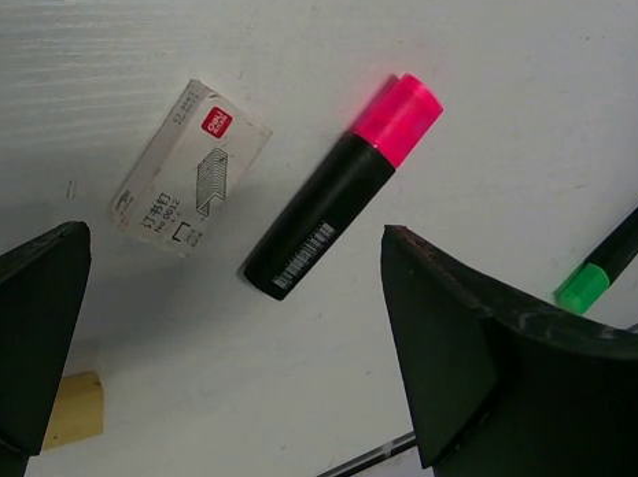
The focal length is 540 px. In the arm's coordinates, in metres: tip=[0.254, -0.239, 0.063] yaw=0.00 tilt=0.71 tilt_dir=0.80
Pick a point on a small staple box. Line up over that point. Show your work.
Small staple box: at (191, 167)
Spot straight below the gripper: (181, 191)
Offset right in the picture ≈ 0.004 m
Offset up in the picture ≈ 0.007 m
Picture right, in the arm's axes = (cos(yaw), sin(yaw)) = (cos(0.00), sin(0.00)) = (1.000, 0.000)
Picture up, in the arm's axes = (-sin(yaw), cos(yaw)) = (0.000, 1.000)
Move = offset right × picture right + offset up × picture up = 0.004 × (1.000, 0.000) + 0.007 × (0.000, 1.000) = (0.004, 0.007) m
New position = tip + move = (0.254, -0.239) + (0.004, 0.007) = (0.258, -0.232) m
Length of the move = √(0.004² + 0.007²) = 0.008 m
Lined up before the move (within 0.02 m)? 0.008 < 0.02, so yes
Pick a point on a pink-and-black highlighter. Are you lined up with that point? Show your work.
Pink-and-black highlighter: at (342, 191)
Spot straight below the gripper: (181, 191)
Offset right in the picture ≈ 0.068 m
Offset up in the picture ≈ -0.016 m
Picture right, in the arm's axes = (cos(yaw), sin(yaw)) = (cos(0.00), sin(0.00)) = (1.000, 0.000)
Picture up, in the arm's axes = (-sin(yaw), cos(yaw)) = (0.000, 1.000)
Move = offset right × picture right + offset up × picture up = 0.068 × (1.000, 0.000) + (-0.016) × (0.000, 1.000) = (0.068, -0.016) m
New position = tip + move = (0.254, -0.239) + (0.068, -0.016) = (0.322, -0.255) m
Length of the move = √(0.068² + (-0.016)²) = 0.070 m
Lined up (within 0.02 m)? 0.070 ≥ 0.02, so no
